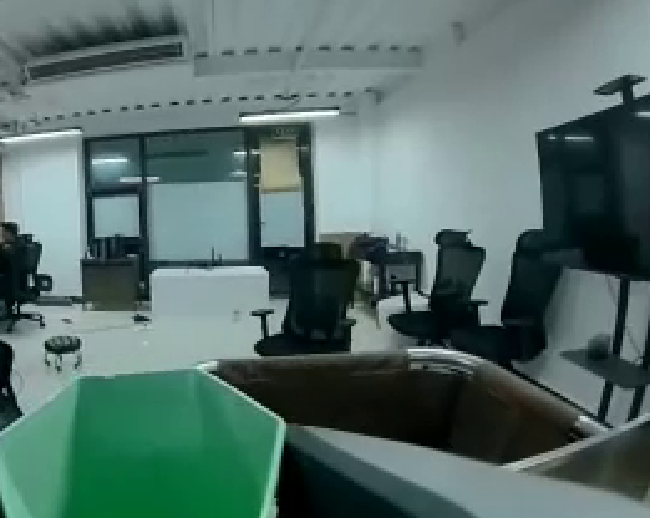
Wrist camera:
### i need the depth for the surface at 80,190
Use metres.
3.77

### Straight-line distance, the surface at 80,190 to the surface at 247,285? Use metres.
2.36

### Determine the additional camera distance of the surface at 163,297 over the surface at 424,434. Use metres.
3.62

### How far back from the lens is the surface at 247,285? Use metres.
4.48

